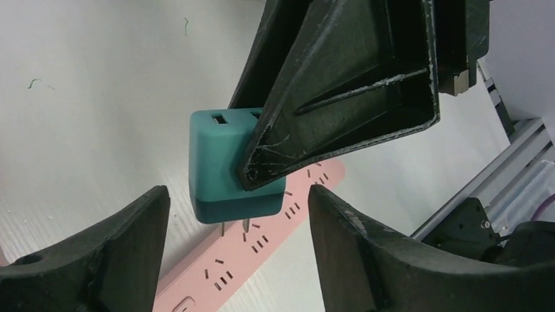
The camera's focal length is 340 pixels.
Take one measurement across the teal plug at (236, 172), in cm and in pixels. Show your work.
Real size: about 4.7 cm
Opposite edges: (234, 110), (238, 219)
Size in pixels = sqrt((238 - 234)^2 + (219 - 110)^2) = 109 px
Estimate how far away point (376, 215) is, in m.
0.375
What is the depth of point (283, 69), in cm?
12.4
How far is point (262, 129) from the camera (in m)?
0.128
